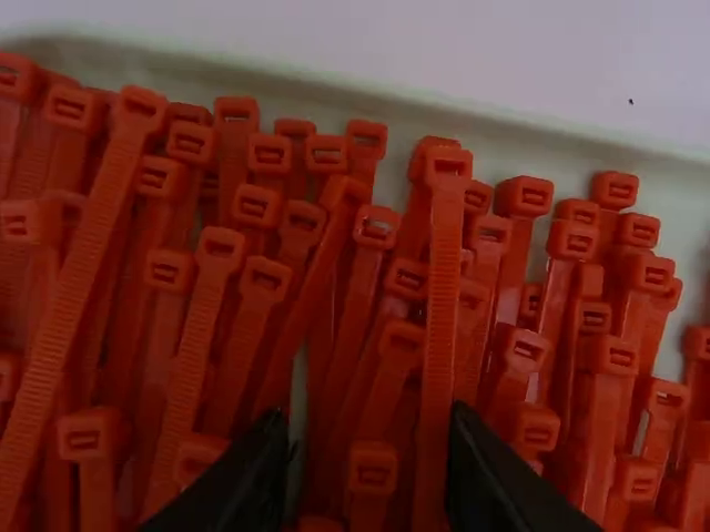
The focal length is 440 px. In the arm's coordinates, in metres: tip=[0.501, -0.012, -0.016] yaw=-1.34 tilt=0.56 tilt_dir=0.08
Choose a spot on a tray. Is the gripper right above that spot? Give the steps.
Tray: at (511, 144)
Going straight down, the gripper lands at: (366, 427)
Gap right in the picture: about 0.035 m
Gap up in the picture: about 0.064 m
Picture right, in the arm's axes = (cos(yaw), sin(yaw)) = (cos(-1.34), sin(-1.34)) = (0.229, -0.973)
Picture up, in the arm's axes = (-sin(yaw), cos(yaw)) = (0.973, 0.229)
Move = gap right * picture right + gap up * picture up = 0.035 * (0.229, -0.973) + 0.064 * (0.973, 0.229) = (0.070, -0.019) m
Goal = tip + move = (0.501, -0.012) + (0.070, -0.019) = (0.571, -0.031) m
Length of the move = sqrt(0.070^2 + (-0.019)^2) = 0.073 m
Lined up (within 0.02 m)? 0.073 >= 0.02, so no
